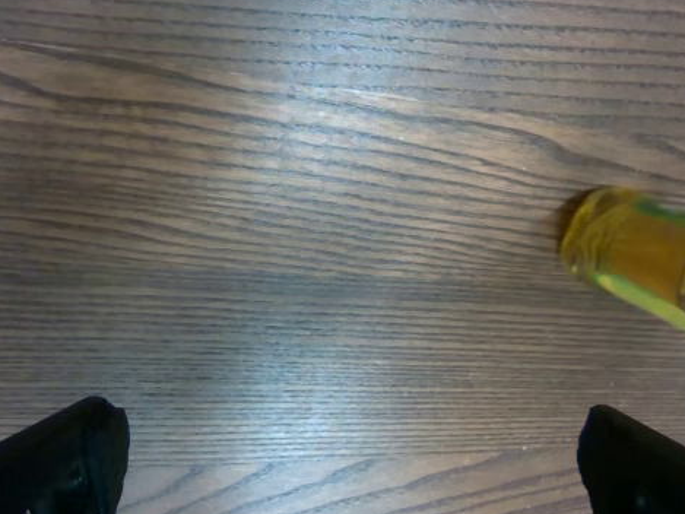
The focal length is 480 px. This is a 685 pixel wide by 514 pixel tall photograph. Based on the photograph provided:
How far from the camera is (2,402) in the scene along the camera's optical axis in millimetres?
182

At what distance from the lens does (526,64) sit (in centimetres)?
18.7

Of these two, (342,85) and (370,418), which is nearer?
(342,85)

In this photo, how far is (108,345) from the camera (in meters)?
0.184

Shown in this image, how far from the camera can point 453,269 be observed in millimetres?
206

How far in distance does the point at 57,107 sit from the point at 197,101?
0.148ft

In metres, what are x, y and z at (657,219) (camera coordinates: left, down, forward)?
(-0.119, -0.014, 0.176)

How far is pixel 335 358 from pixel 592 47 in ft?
0.550

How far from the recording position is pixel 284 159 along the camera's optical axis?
0.583 ft

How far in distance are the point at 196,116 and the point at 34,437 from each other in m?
0.121

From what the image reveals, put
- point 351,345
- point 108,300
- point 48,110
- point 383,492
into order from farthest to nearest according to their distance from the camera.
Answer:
point 383,492, point 351,345, point 108,300, point 48,110

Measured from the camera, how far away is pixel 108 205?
169 mm

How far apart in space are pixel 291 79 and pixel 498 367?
16.0 cm

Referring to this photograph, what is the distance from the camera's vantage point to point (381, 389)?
0.217 meters

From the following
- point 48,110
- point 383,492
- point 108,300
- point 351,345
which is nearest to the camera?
point 48,110

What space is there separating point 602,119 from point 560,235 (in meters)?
0.053

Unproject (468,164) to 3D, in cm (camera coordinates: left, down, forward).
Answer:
(-5.2, -3.8, 19.4)

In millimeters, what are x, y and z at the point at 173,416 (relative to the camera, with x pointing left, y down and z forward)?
(71, 67, 199)

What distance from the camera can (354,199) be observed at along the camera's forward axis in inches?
7.39

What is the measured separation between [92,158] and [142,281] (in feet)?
0.155

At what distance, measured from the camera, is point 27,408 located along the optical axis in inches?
7.26

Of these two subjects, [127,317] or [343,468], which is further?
[343,468]

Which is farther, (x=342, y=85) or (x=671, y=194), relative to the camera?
(x=671, y=194)
